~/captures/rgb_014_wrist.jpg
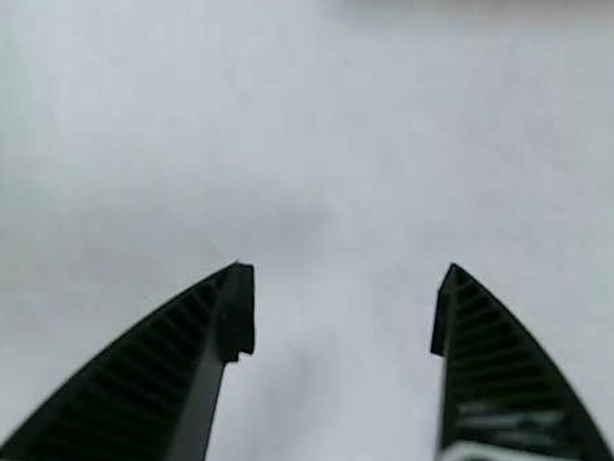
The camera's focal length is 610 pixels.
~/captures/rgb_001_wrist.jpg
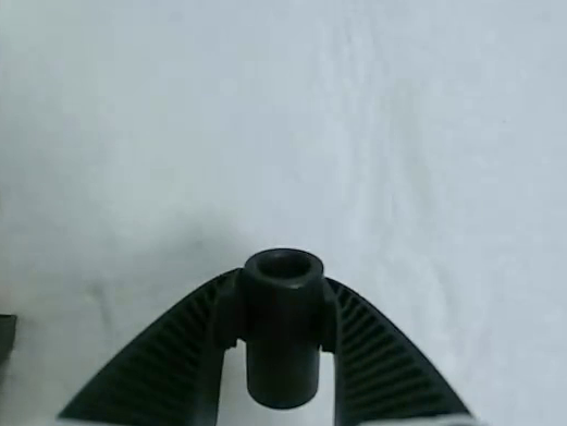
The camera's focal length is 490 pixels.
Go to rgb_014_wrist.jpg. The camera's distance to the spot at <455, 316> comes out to 11.3 cm.
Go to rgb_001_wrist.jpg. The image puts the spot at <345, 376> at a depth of 9.3 cm.
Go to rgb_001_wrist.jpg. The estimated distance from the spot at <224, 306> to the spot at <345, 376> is 3.5 cm.
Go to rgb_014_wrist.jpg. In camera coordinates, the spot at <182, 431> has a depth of 9.1 cm.
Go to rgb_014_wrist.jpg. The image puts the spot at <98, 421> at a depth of 8.8 cm.
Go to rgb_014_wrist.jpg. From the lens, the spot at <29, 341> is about 16.4 cm away.
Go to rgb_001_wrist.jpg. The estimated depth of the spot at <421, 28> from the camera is 17.2 cm.
